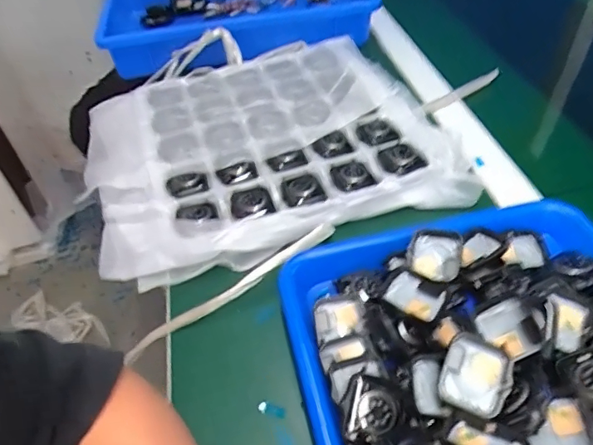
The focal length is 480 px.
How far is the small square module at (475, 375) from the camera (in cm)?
28.7
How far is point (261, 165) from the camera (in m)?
0.510
